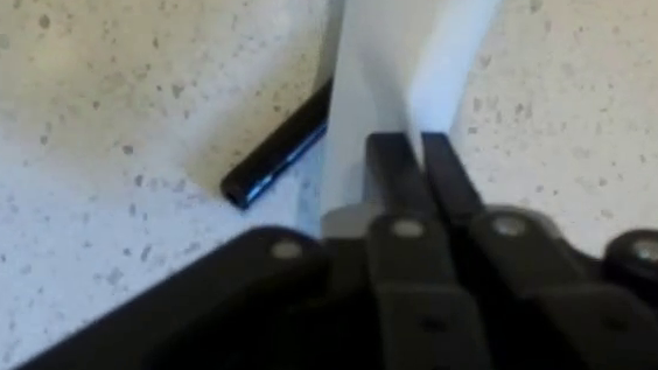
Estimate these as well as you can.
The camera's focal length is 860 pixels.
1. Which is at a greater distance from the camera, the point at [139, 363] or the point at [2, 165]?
The point at [2, 165].
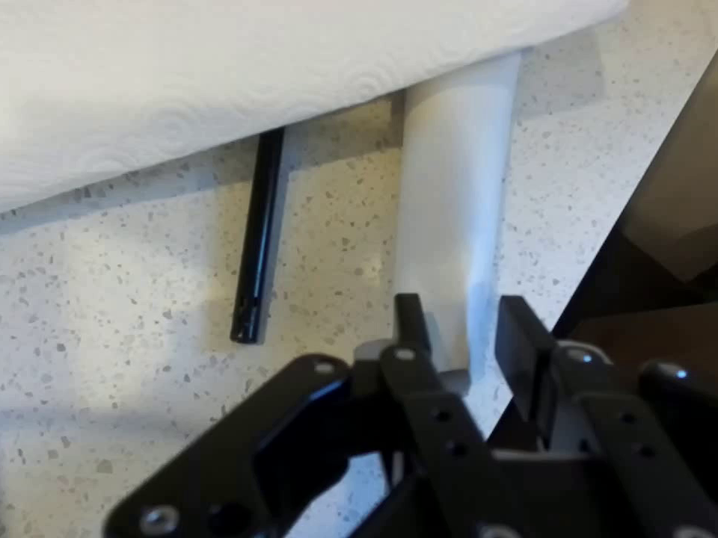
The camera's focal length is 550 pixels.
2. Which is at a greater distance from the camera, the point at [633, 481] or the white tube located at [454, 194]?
The white tube located at [454, 194].
